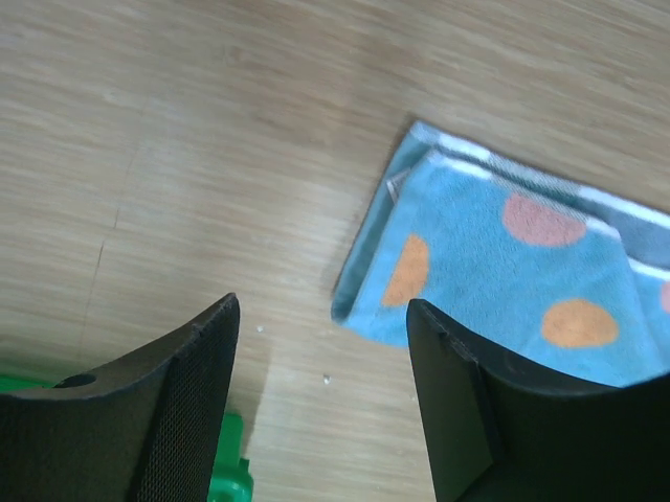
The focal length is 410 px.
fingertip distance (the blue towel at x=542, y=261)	0.147 metres
